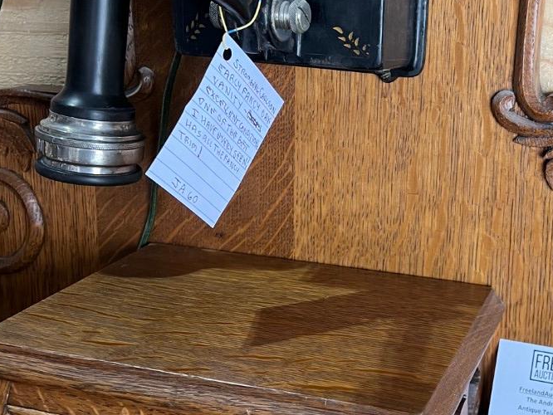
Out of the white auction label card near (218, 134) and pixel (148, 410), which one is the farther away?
The white auction label card near (218, 134).

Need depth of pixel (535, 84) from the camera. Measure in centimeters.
81.0 cm.

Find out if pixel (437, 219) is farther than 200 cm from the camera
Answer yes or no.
No.

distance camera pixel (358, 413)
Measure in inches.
25.8 in.

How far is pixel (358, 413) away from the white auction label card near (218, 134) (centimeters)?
21.8 cm.

